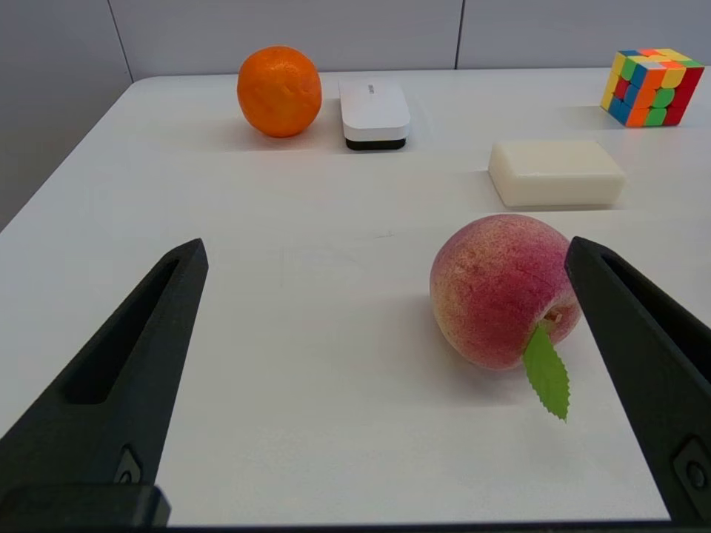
**270 mm — is the spot at (252, 63) closer than that to the camera?
[A] Yes
[B] No**
B

**What is the true 3D distance from the green leaf at (547, 372) to the spot at (634, 30)?
[A] 561 mm
[B] 324 mm**
A

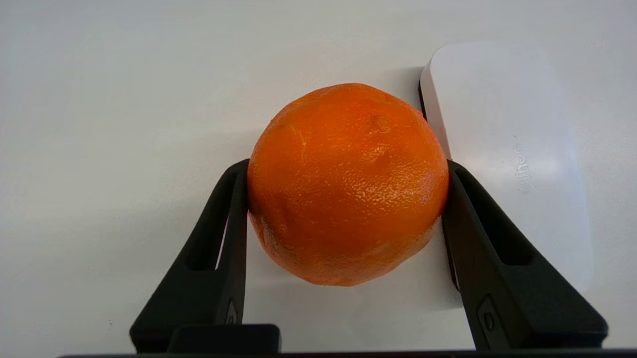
**300 mm — is the white remote at (507, 149) closer than that to the camera?
[A] Yes
[B] No**
A

**What is the true 3D distance from the orange at (349, 183) to the white remote at (507, 149)?
[A] 202 mm
[B] 98 mm
[C] 48 mm
[D] 415 mm**
B

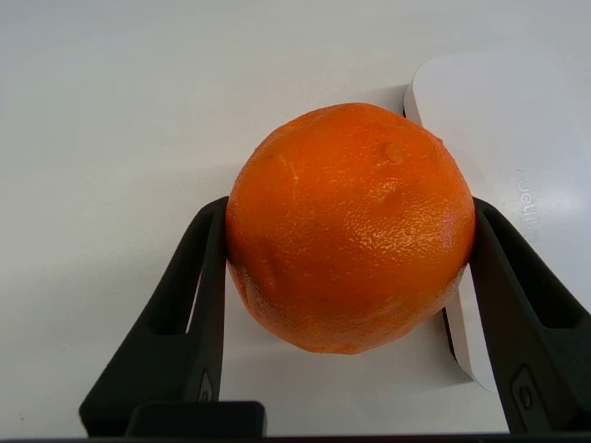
**80 mm — is the spot at (367, 44) closer than that to the camera?
[A] Yes
[B] No**
B

**What is the true 3D distance from the smooth white case at (511, 203) to the spot at (455, 378)?
[A] 131 mm
[B] 78 mm**
B

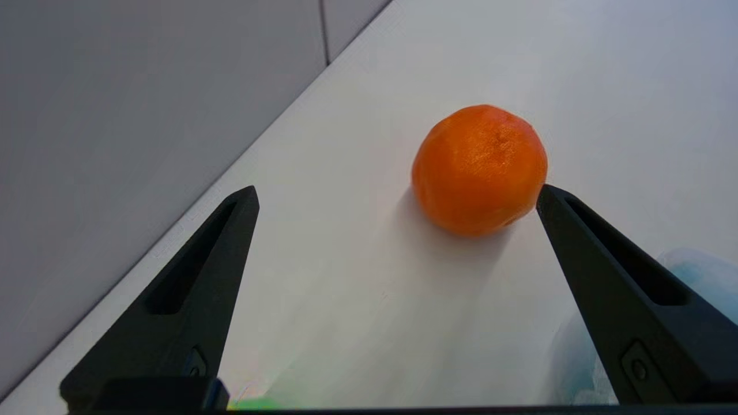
**260 mm — is the orange at (479, 169) closer than that to the camera?
[A] No
[B] Yes**
B

**What is the true 3D distance from the orange at (479, 169) to the spot at (48, 281)?
[A] 232 mm
[B] 461 mm**
A

